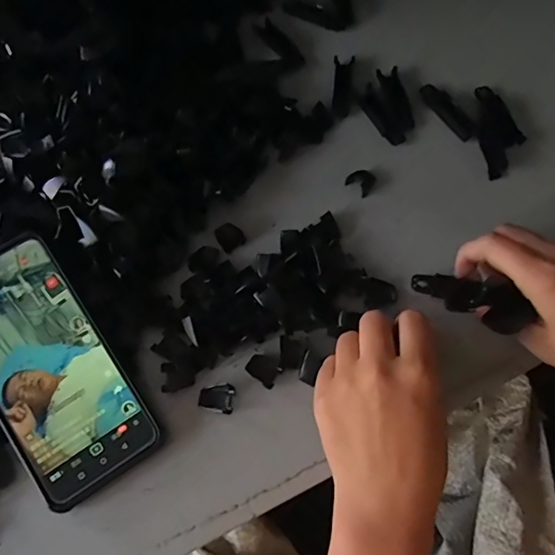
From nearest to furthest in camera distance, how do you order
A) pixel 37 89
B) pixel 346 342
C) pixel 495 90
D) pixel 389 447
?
pixel 389 447
pixel 346 342
pixel 37 89
pixel 495 90

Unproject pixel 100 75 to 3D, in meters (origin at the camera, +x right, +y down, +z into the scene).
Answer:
(-0.138, -0.158, 0.383)

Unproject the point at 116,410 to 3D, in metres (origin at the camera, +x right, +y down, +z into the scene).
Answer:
(-0.103, 0.085, 0.312)

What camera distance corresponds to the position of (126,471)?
12.20 inches

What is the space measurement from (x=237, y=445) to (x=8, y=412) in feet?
0.475

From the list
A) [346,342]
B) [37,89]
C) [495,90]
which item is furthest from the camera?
[495,90]

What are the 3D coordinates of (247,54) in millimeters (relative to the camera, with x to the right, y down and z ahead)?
(-28, -205, 450)

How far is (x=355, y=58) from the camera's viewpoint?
1.439 feet

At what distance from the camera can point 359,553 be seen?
0.247 m

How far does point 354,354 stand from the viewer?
0.289 metres

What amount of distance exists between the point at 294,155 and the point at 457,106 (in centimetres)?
14.4

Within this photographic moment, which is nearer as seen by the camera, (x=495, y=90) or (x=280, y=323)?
(x=280, y=323)

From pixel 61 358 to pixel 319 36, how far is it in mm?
358

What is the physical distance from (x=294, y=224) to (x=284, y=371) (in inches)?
4.49

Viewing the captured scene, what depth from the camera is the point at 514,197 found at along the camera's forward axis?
0.382 m

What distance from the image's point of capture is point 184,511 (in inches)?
11.89

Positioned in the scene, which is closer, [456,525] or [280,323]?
[280,323]

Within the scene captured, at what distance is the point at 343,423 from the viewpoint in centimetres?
27.4

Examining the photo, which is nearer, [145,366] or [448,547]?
[145,366]

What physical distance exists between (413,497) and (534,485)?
0.591 feet

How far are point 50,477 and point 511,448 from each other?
0.332m

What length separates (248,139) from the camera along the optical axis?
39.3 centimetres

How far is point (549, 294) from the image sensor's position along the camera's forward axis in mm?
286
